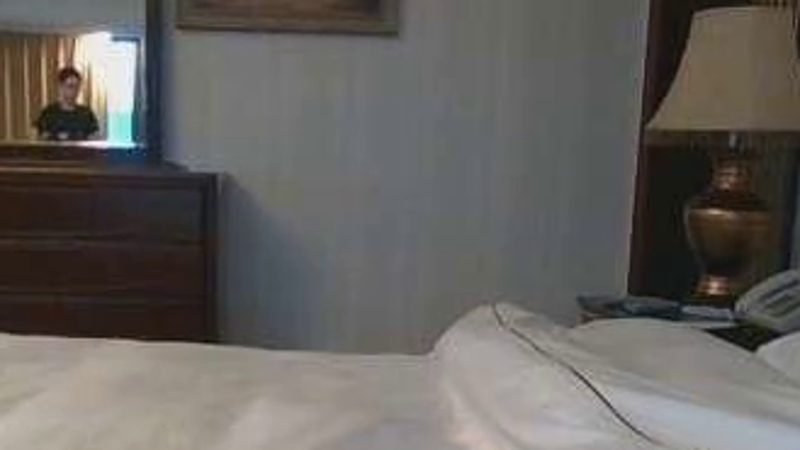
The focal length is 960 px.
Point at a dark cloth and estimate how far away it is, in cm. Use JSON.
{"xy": [74, 122], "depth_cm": 342.6}
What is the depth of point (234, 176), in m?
3.546
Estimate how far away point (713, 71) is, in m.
2.258
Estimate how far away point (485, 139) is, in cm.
359.0
